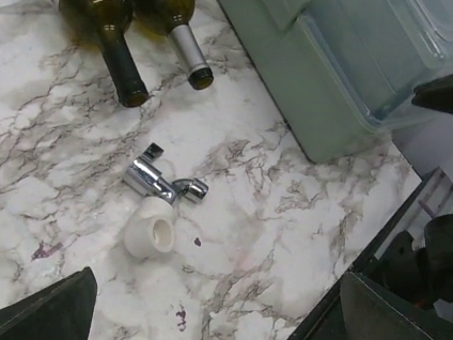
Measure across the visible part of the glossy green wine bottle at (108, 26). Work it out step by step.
Real span ≈ 5.8 cm
Endpoints: (83, 41), (131, 14)
Span in the image = √((131 - 83)² + (41 - 14)²) = 55 px
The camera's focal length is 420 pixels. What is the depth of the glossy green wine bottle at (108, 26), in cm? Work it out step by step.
Depth = focal length × real span / span in the image = 420 × 5.8 / 55 = 44.3 cm
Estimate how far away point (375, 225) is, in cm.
60.7
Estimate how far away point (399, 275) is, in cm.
53.2
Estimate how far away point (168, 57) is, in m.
0.52
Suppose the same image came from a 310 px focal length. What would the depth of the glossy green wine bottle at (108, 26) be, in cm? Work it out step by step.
Depth = focal length × real span / span in the image = 310 × 5.8 / 55 = 32.7 cm
